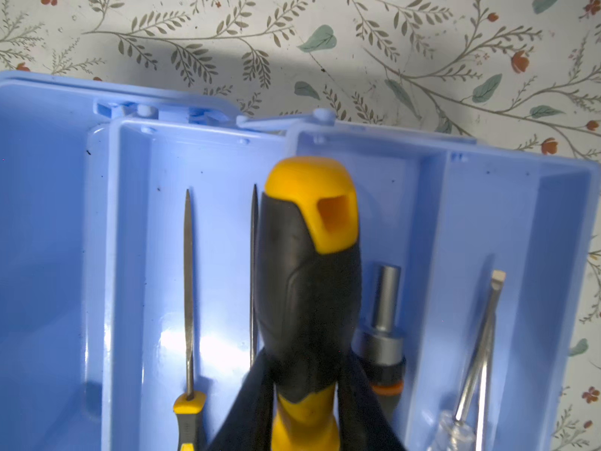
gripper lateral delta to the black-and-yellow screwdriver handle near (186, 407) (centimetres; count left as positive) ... 6.8
